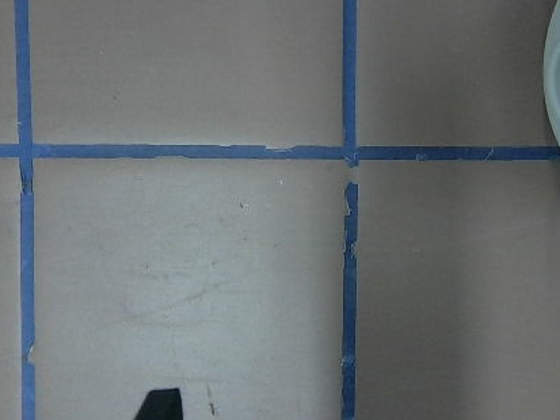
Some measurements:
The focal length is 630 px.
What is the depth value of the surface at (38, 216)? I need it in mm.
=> 476 mm from the camera.
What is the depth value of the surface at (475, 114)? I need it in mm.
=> 452 mm from the camera.
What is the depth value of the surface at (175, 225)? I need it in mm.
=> 472 mm from the camera.
